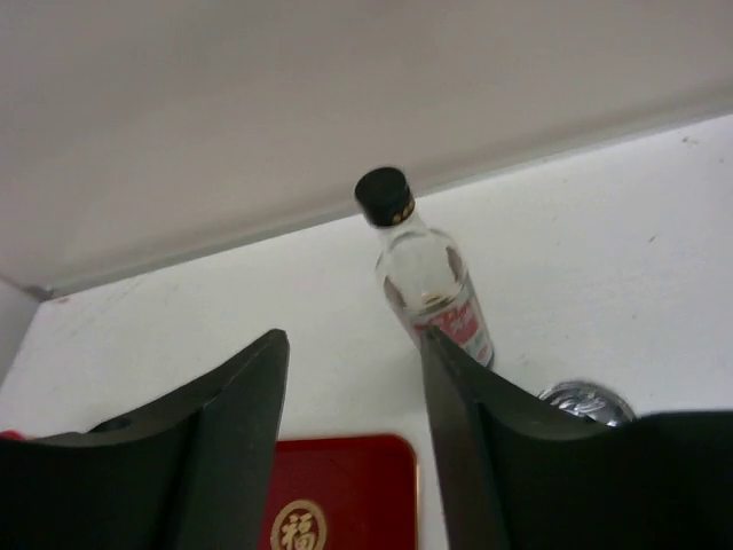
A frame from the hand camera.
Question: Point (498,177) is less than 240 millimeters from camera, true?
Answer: no

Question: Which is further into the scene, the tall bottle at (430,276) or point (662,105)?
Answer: point (662,105)

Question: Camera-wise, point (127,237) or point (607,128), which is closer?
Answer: point (607,128)

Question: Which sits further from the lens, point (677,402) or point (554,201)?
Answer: point (554,201)

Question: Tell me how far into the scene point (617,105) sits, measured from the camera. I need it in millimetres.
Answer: 505

